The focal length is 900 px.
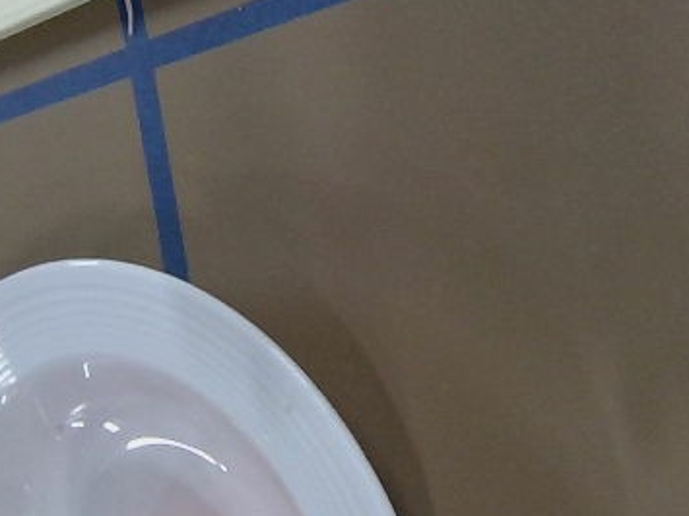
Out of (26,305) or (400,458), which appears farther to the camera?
(26,305)

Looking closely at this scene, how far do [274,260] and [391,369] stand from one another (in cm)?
5.0

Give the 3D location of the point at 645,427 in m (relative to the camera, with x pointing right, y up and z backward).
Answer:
(0.075, -0.042, -0.224)

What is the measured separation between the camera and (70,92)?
31.5 cm

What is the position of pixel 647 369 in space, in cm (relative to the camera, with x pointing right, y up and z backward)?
(7.5, -2.8, -22.3)

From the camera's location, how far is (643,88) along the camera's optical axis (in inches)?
8.52

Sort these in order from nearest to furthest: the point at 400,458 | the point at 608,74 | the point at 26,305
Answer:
the point at 608,74, the point at 400,458, the point at 26,305

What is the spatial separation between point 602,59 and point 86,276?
160mm

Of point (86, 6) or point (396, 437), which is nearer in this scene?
point (396, 437)

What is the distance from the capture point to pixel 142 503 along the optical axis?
0.300m

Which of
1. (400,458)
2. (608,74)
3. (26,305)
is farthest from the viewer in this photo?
(26,305)

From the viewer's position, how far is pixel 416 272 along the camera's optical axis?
253mm

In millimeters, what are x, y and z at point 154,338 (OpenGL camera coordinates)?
(-55, -23, -263)

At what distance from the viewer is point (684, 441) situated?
220 millimetres

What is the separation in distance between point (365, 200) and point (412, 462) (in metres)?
0.076

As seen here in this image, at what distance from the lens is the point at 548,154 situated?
0.230 m

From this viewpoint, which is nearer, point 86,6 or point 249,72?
point 249,72

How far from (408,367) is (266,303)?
0.051 metres

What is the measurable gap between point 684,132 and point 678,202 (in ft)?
0.055

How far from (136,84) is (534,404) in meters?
0.165

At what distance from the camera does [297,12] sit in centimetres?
26.4

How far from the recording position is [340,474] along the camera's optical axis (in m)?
0.230

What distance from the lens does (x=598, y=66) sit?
0.726 feet
